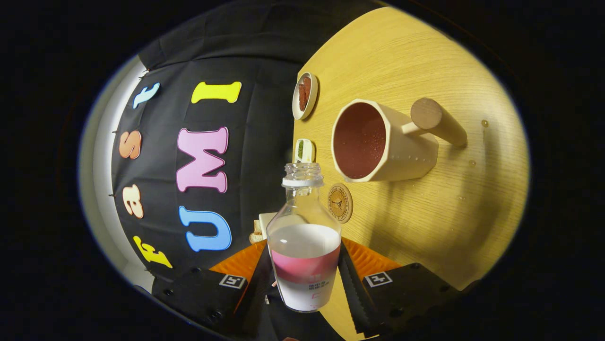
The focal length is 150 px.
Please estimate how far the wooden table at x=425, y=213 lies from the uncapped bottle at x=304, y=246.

0.156 m.

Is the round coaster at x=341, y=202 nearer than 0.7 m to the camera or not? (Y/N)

Y.

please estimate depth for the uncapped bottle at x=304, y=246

0.098 m.

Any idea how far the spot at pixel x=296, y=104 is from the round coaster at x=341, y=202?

0.508 m.

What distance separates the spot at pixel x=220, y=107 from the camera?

0.628 m.

